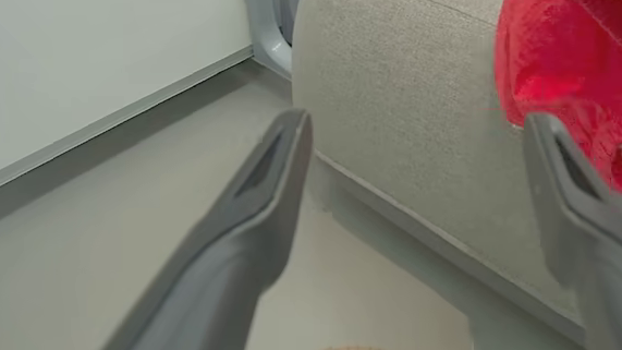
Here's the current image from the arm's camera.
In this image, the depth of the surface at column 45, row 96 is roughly 69 centimetres.
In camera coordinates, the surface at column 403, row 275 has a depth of 64 centimetres.
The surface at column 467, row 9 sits 41 centimetres from the camera.
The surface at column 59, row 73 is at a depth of 68 centimetres.
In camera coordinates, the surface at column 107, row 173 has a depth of 79 centimetres.
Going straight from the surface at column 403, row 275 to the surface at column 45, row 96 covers 48 centimetres.
